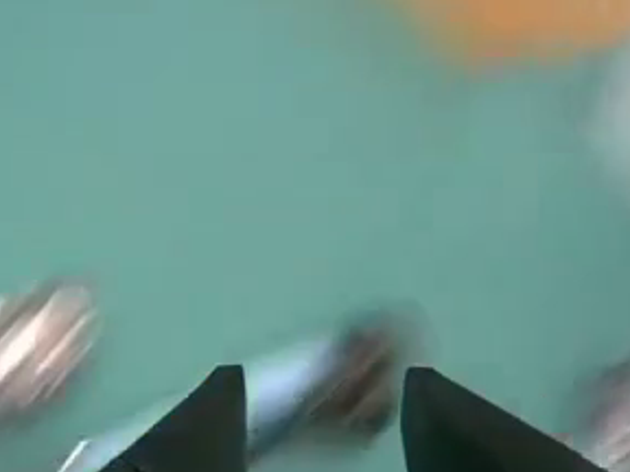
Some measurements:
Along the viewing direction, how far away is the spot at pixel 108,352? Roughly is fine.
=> Approximately 19 cm.
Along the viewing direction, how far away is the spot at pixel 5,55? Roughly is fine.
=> Approximately 19 cm.
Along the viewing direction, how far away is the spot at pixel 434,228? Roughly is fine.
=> Approximately 27 cm.
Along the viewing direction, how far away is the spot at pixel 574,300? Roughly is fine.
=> Approximately 32 cm.
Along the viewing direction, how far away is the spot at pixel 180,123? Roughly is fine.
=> Approximately 21 cm.
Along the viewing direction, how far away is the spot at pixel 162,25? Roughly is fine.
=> Approximately 21 cm.
